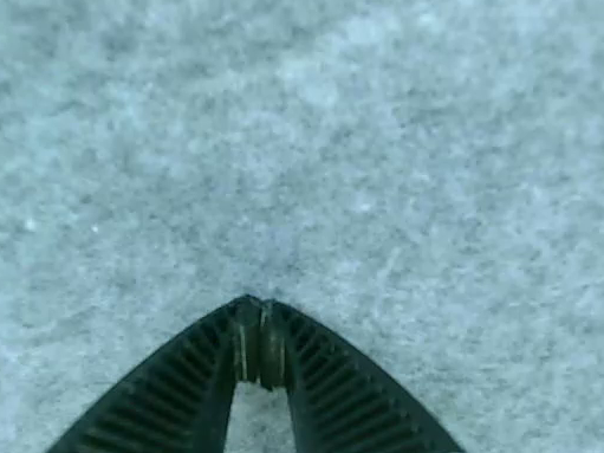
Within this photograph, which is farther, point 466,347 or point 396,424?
point 466,347

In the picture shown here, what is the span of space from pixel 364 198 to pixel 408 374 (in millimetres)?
53

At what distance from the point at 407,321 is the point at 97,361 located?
0.291 feet

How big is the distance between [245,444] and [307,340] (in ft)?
0.191

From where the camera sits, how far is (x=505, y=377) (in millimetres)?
150

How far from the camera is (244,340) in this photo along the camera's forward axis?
11.1 cm

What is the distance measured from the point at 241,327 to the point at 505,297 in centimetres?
7.4

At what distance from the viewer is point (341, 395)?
9.4cm

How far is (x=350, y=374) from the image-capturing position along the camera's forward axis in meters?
0.099

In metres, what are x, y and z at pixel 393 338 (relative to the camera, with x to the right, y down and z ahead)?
(0.025, 0.031, 0.148)

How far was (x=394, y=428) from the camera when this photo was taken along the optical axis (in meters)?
0.086

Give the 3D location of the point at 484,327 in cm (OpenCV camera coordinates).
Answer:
(4.9, 2.7, 14.6)

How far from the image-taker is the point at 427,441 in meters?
0.083

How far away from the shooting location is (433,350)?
0.148 meters

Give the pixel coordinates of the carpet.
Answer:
(382, 107)

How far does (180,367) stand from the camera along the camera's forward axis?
101 millimetres

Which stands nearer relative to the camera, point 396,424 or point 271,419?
point 396,424
